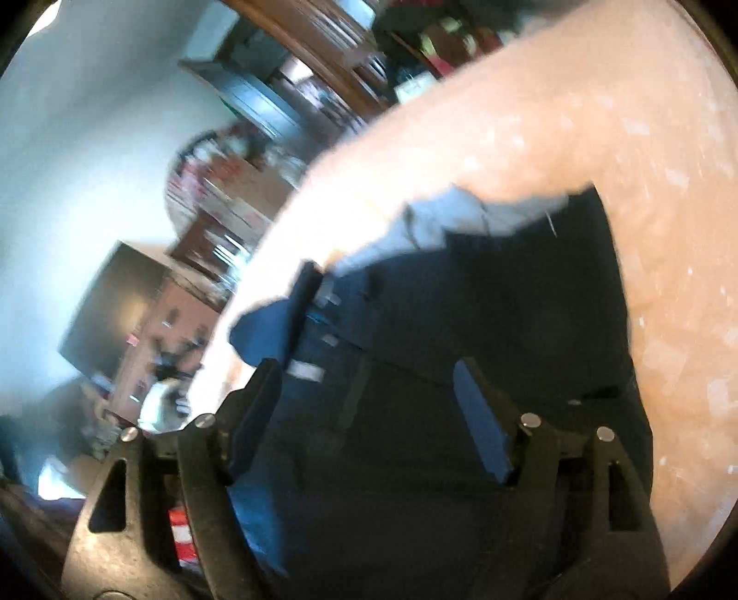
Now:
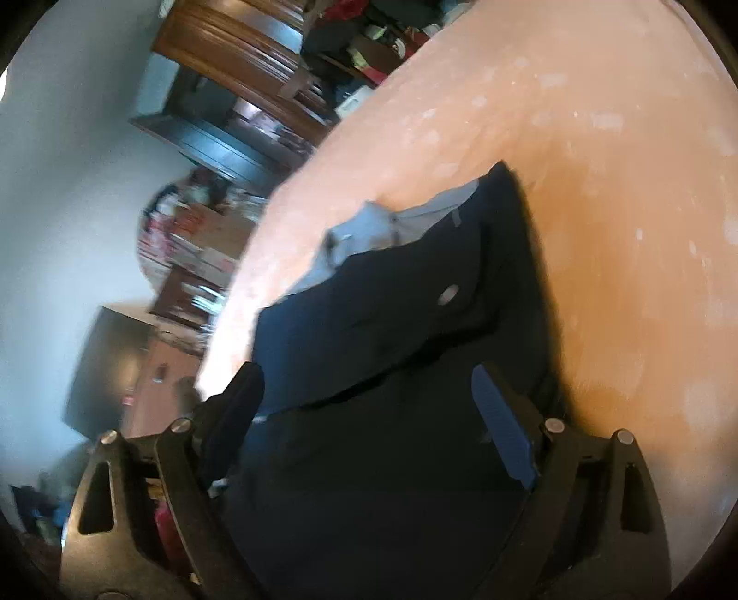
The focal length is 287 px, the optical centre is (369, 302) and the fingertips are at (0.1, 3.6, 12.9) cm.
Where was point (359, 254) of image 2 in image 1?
[442, 232]
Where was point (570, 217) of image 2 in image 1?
[643, 245]
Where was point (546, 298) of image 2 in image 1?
[622, 303]
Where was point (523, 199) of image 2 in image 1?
[609, 220]
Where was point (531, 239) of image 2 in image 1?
[616, 254]
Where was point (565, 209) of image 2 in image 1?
[639, 238]
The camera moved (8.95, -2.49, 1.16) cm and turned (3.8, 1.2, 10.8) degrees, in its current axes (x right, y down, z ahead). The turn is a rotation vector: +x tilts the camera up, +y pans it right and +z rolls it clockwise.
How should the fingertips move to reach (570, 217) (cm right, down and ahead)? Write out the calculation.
Match in image 1: (643, 245)
Lens distortion: too large to triangulate
Depth by eye ≈ 17.4 cm
Right of the camera ≈ 15.5 cm
Down from the camera ≈ -6.5 cm
From the fingertips = (right, down, depth) - fingertips = (15.5, -6.5, 17.4) - (0.1, 3.6, 12.9) = (15.4, -10.1, 4.5) cm
Between the fingers? no
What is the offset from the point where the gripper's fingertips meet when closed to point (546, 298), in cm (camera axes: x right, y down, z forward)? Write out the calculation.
Match in image 1: (622, 303)
Lens distortion: too large to triangulate
Depth by eye ≈ 17.6 cm
Right of the camera ≈ 12.6 cm
Down from the camera ≈ -0.2 cm
From the fingertips = (right, down, depth) - fingertips = (12.6, -0.2, 17.6) - (0.1, 3.6, 12.9) = (12.5, -3.8, 4.7) cm
Between the fingers? no
